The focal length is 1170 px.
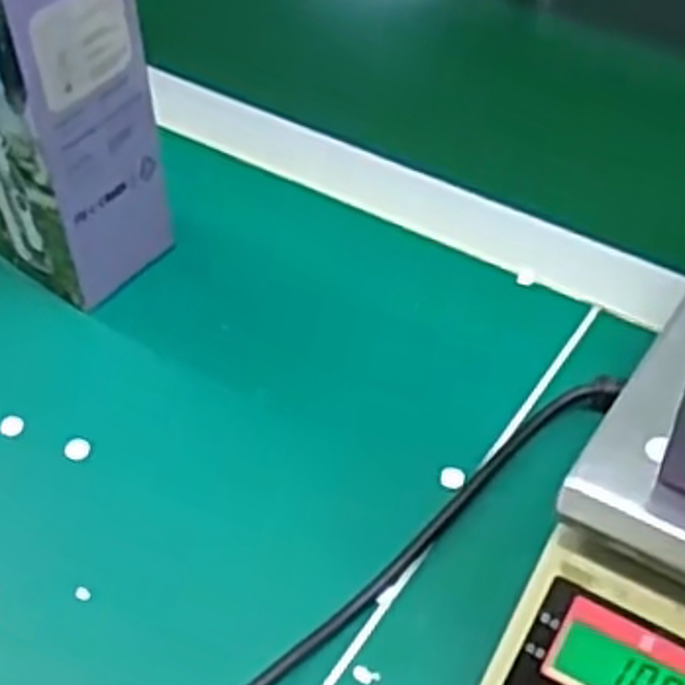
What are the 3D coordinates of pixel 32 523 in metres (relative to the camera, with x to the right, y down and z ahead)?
(-0.136, 0.079, 0.501)

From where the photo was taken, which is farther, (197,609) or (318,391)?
(318,391)

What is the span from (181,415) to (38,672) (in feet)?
0.477

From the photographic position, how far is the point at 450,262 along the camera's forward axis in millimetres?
617

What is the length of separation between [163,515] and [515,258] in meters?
0.221

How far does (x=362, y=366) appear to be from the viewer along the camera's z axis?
598 mm

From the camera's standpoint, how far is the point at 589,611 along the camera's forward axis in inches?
15.93

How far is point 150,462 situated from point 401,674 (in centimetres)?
16.1

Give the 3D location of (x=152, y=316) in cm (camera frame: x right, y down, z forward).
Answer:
(-9.4, -1.2, 58.1)

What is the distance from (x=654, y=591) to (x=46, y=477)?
0.269 m

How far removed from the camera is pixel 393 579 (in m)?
0.483

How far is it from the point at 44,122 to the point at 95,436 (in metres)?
0.139

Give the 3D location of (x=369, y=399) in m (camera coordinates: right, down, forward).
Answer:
(0.014, 0.029, 0.593)

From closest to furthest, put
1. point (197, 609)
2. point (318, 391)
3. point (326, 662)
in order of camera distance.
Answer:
point (326, 662) < point (197, 609) < point (318, 391)

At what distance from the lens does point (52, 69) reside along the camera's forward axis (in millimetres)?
499

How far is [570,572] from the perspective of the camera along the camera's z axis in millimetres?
408

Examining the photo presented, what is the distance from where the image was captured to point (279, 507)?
0.563 meters

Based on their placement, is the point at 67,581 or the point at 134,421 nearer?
the point at 67,581

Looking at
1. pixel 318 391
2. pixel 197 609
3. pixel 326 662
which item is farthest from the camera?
pixel 318 391

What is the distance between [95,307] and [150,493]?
0.338 ft

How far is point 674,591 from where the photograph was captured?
0.392 meters

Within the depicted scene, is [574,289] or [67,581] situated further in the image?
[574,289]

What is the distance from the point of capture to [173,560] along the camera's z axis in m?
0.528
